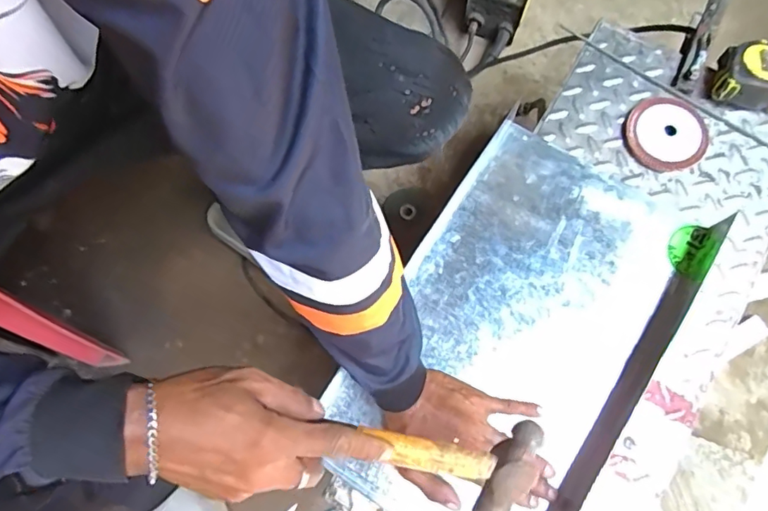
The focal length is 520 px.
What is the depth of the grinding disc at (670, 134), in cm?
60.4
